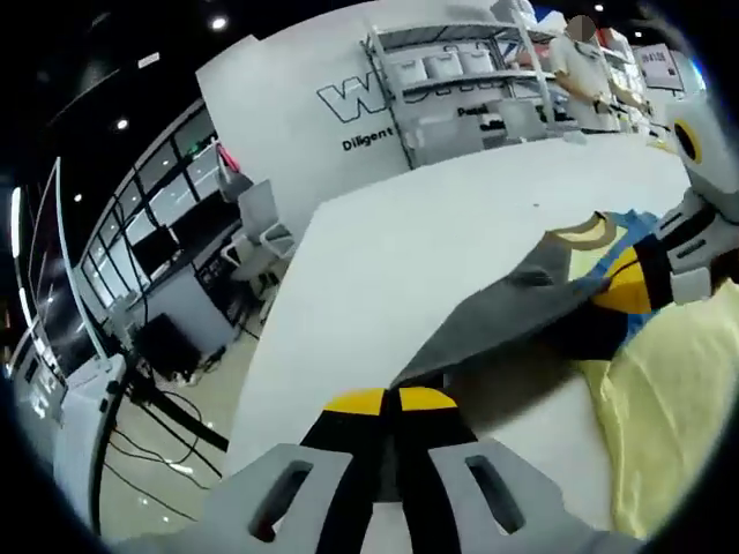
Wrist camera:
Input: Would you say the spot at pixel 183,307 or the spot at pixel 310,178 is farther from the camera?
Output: the spot at pixel 310,178
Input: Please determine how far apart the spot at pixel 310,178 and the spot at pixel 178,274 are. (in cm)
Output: about 156 cm
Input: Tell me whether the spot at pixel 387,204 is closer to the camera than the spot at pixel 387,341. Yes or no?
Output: no
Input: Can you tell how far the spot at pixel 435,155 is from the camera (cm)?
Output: about 168 cm
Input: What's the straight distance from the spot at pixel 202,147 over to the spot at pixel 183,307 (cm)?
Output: about 229 cm
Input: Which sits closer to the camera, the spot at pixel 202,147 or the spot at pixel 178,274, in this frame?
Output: the spot at pixel 178,274
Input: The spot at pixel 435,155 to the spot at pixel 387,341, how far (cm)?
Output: about 181 cm
